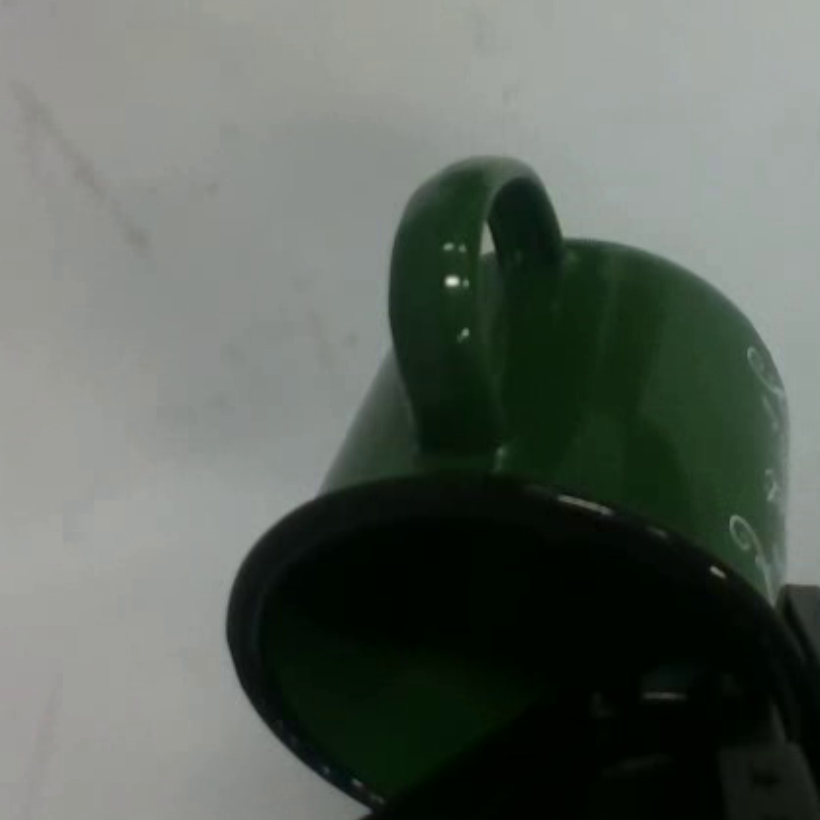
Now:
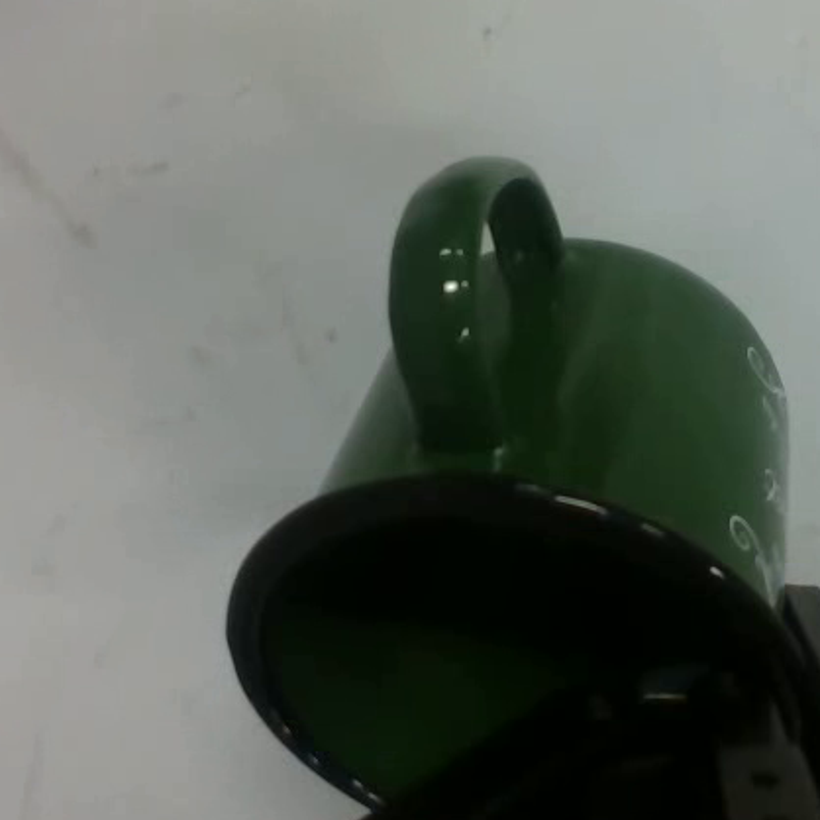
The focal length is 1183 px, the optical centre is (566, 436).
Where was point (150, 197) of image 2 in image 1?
[198, 209]
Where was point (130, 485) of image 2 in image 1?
[155, 465]
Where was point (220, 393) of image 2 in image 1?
[245, 386]
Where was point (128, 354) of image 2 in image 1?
[165, 346]
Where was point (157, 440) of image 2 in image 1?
[184, 425]
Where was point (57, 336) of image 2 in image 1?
[102, 327]
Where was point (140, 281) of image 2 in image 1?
[182, 282]
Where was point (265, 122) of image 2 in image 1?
[307, 151]
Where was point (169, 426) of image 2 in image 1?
[196, 414]
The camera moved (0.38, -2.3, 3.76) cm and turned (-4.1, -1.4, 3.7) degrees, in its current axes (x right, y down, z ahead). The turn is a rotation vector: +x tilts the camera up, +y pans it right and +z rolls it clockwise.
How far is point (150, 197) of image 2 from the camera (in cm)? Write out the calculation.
Same point in image 1: (198, 209)
Lens distortion: small
Without the rotation = (198, 209) rotated by (4.1, 1.4, -3.7) degrees = (207, 146)
Parallax in x = 207 - 150 = 57 px
Pixels from centre = 207 - 566 = -359 px
Depth = (focal length × move right - pixels from centre × move ahead) / parallax = (1183 × 0.38 - (-359) × 3.76) / 57 = (449.54 - (-1349.84)) / 57 = 1799.38 / 57 = 31.6 cm
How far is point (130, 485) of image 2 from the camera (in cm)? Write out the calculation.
Same point in image 1: (155, 465)
Lens distortion: small
Without the rotation = (155, 465) rotated by (4.1, 1.4, -3.7) degrees = (187, 406)
Parallax in y = 406 - 485 = -79 px
Pixels from centre = 406 - 436 = -30 px
Depth = (focal length × move down - pixels from centre × move ahead) / parallax = (1183 × (-2.3) - (-30) × 3.76) / (-79) = (-2720.9 - (-112.8)) / (-79) = -2608.1 / (-79) = 33.0 cm
